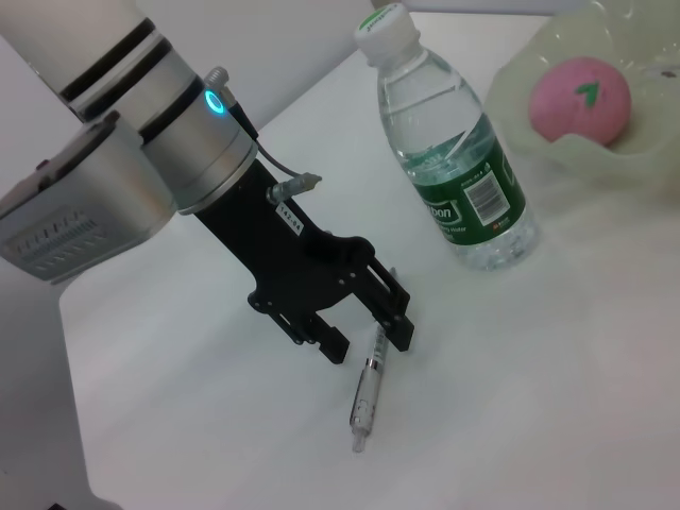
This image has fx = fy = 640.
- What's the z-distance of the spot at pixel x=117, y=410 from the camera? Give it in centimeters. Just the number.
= 55.5
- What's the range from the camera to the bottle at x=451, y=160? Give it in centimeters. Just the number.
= 37.9
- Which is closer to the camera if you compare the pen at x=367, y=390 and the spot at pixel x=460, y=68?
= pen at x=367, y=390
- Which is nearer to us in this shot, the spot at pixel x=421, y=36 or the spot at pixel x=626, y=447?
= spot at pixel x=626, y=447
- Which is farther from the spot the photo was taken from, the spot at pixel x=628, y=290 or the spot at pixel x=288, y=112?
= spot at pixel x=288, y=112
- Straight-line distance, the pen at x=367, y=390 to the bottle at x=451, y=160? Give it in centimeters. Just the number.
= 15.1
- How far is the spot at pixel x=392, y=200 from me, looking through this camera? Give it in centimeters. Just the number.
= 56.5
